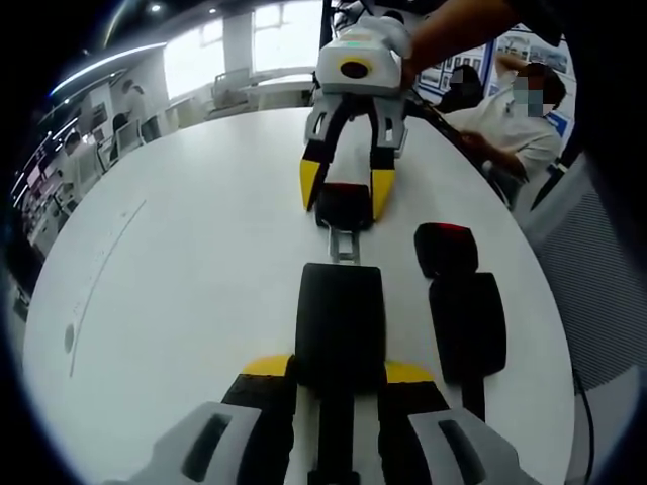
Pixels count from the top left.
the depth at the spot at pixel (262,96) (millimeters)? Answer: 1605 millimeters
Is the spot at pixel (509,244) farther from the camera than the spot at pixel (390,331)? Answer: Yes
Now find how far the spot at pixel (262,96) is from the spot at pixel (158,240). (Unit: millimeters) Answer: 2232 millimeters
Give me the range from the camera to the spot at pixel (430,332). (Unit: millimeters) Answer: 134 millimeters
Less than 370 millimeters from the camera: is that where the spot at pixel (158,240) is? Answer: Yes
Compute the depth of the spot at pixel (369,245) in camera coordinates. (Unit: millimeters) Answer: 183 millimeters
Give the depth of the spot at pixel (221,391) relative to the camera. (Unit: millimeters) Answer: 104 millimeters
